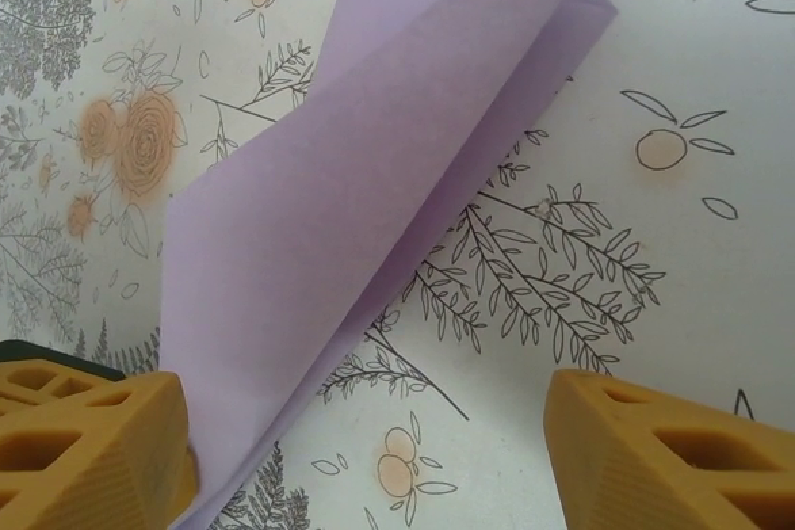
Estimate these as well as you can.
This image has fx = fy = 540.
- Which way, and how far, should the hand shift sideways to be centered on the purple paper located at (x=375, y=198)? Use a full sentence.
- The arm's lateral step to align the jaws with the purple paper is 0.002 metres right.
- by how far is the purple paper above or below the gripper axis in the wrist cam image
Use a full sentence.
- The TCP, moving up or down in the tool frame to center on the purple paper, needs to go 0.023 metres up.
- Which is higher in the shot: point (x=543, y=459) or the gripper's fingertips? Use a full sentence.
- The gripper's fingertips are higher in the shot.
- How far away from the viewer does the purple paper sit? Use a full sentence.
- The purple paper has a depth from the camera of 0.112 metres.
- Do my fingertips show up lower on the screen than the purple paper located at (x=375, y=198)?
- Yes.
